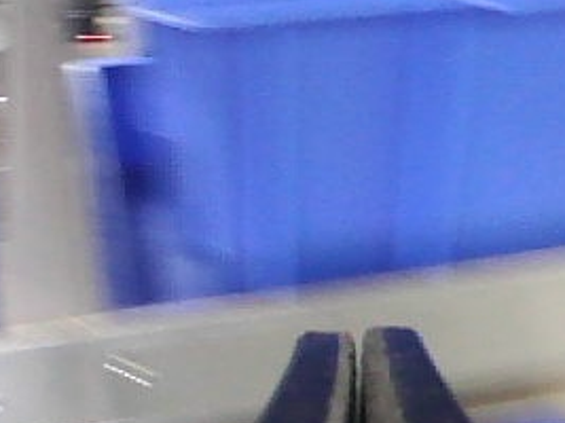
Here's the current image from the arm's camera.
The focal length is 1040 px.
Give me the range from the camera to the spot at pixel (316, 362).
10.8cm.
Please tell me the depth of the metal rack bar at (525, 305) as seen from the camera.
50.4cm.
What depth does the camera see the spot at pixel (119, 339) at?
47.1cm.
What is the distance between the camera and the spot at pixel (318, 170)?
45.3cm.
From this vantage point, how far off is the spot at pixel (407, 163)?
45.8cm.
depth from camera for the spot at pixel (329, 134)
44.4cm.
Depth to the spot at pixel (489, 151), please.
45.8cm.
Depth of the spot at pixel (250, 206) from the viewer?
45.6cm.
